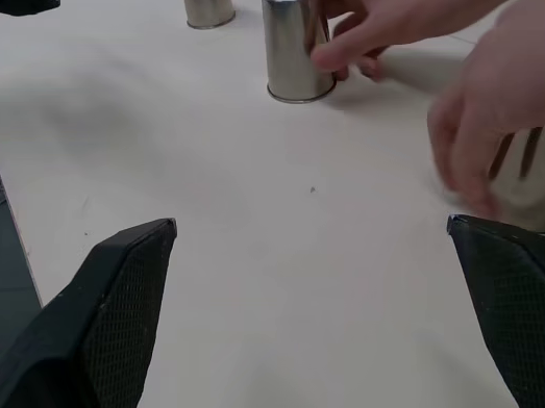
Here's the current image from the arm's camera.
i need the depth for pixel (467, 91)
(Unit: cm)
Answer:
17
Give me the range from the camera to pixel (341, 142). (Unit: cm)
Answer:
29
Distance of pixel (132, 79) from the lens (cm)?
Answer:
39
